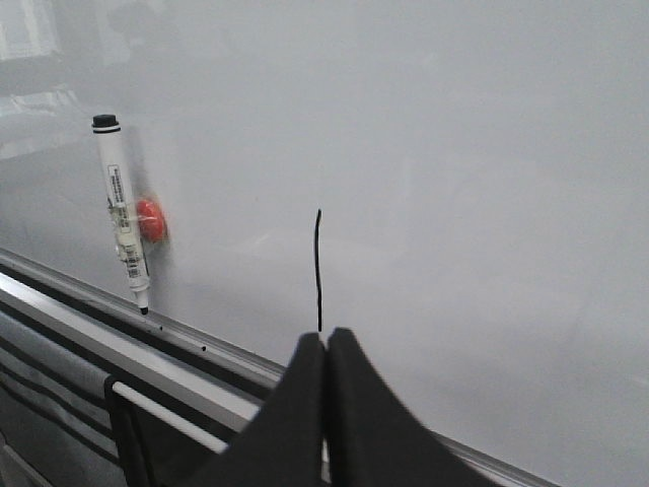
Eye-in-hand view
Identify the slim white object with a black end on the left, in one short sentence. It is a whiteboard marker.
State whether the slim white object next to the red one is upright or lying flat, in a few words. Nearly upright.
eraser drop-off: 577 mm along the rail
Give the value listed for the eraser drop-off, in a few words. 577 mm
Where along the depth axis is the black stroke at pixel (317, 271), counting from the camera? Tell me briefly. The estimated depth of the black stroke at pixel (317, 271) from the camera is 26.6 centimeters.
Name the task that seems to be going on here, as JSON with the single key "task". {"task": "drawing or wiping marks on a whiteboard"}
